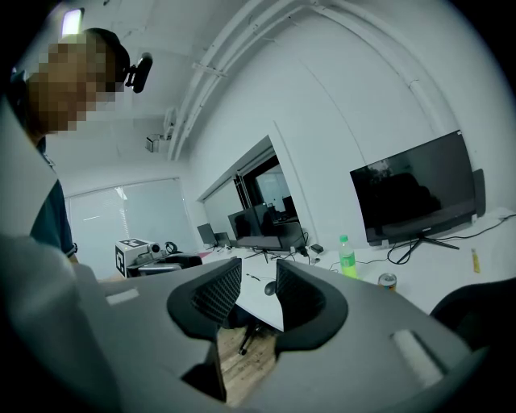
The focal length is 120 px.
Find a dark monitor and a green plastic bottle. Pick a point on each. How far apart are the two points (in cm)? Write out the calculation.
Dark monitor: pixel (205, 230), depth ≈ 198.8 cm
Green plastic bottle: pixel (347, 254), depth ≈ 37.4 cm
Offset across the image ≈ 127.1 cm
Depth offset = 198.8 − 37.4 = 161.4 cm
Straight-line distance = √(offset across the image² + depth offset²) = √(127.1² + 161.4²) = 205.4 cm
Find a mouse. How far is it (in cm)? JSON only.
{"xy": [271, 287], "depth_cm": 56.7}
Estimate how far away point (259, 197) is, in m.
1.579
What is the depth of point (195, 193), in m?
2.479
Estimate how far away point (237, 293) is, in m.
0.098
